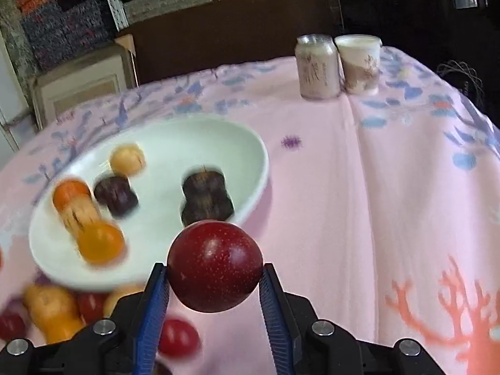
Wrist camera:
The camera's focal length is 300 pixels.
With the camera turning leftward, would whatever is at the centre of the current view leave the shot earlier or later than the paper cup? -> later
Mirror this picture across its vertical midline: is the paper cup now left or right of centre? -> left
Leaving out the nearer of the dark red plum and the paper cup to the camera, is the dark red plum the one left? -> no
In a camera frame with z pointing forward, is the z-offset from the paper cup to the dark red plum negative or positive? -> negative
